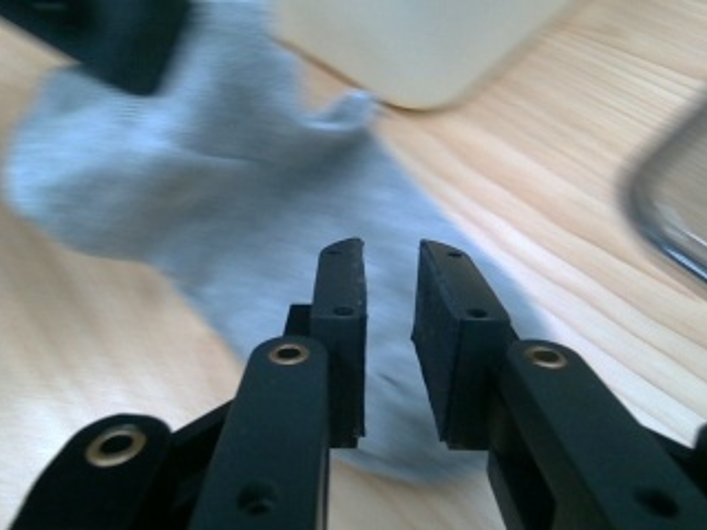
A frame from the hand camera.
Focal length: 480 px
Checking: how far is the blurred sock at pixel 217,186 from the spot at pixel 206,228, in centimeters? Answer: about 1.8 cm
Any idea how far the spot at pixel 169,60 is from the spot at pixel 45,58, in centimeters? Answer: about 16.5 cm
Now determine: the blurred sock at pixel 217,186 or the spot at pixel 169,60, which is farther from the camera? Answer: the blurred sock at pixel 217,186
Find the depth of the spot at pixel 246,217. Report lengths in centimeters. Answer: about 14.9 cm
What's the distance from my viewpoint to the spot at pixel 206,228, in centimeters? Answer: about 14.3 cm
what is distance between the spot at pixel 246,217 and the spot at pixel 16,232
Report lengths in centimeters. Answer: about 8.9 cm
Distance from camera: which is greater, the spot at pixel 16,232 or the spot at pixel 45,58? Answer: the spot at pixel 45,58
